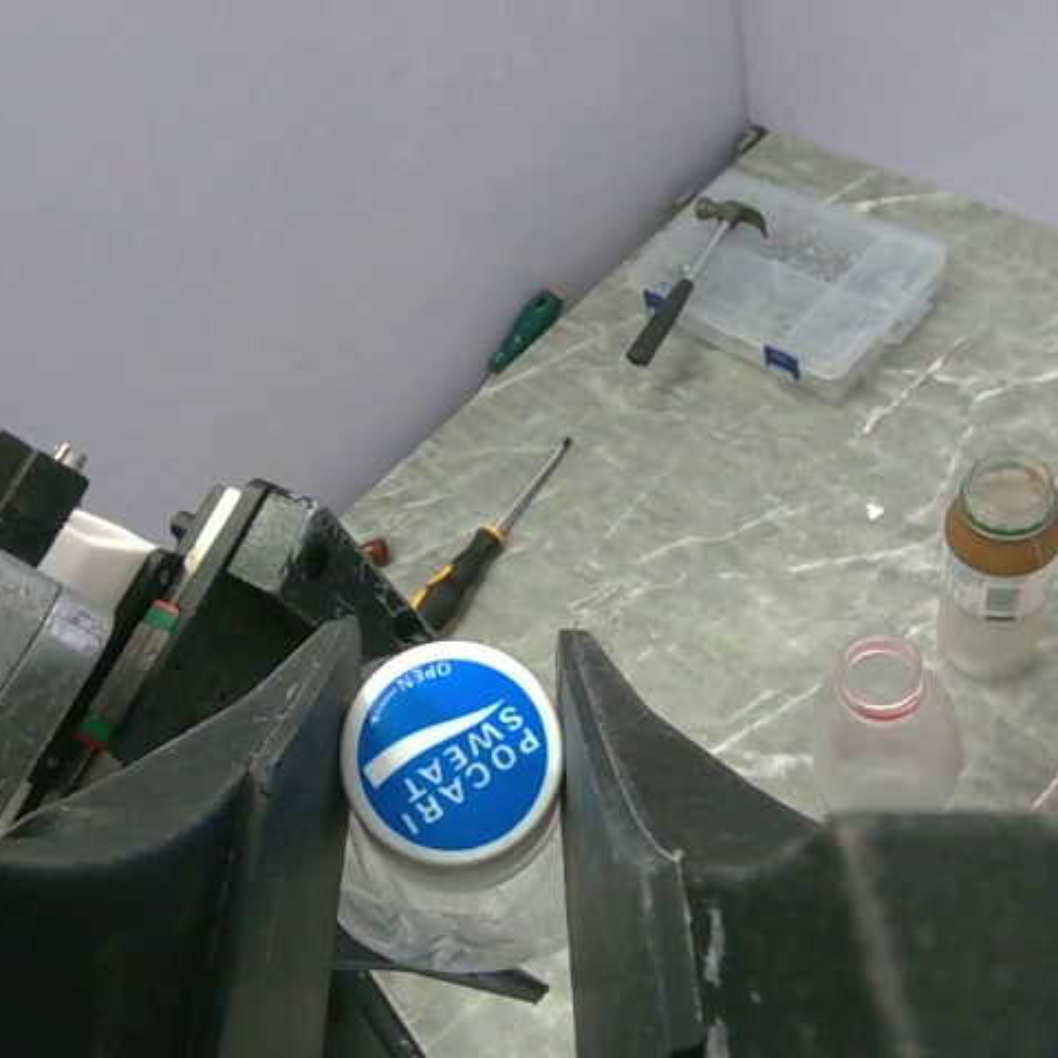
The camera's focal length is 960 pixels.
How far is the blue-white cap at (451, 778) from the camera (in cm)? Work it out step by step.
Physical size ≈ 3.0 cm
Edges: (451, 642), (451, 884)
Size in the image = 884 - 642 = 242 px
Distance from the camera = focal length × physical size / size in the image = 960 × 3.0 / 242 = 11.9 cm
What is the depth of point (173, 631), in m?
0.184
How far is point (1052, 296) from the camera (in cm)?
67.1
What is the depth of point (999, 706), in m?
0.540
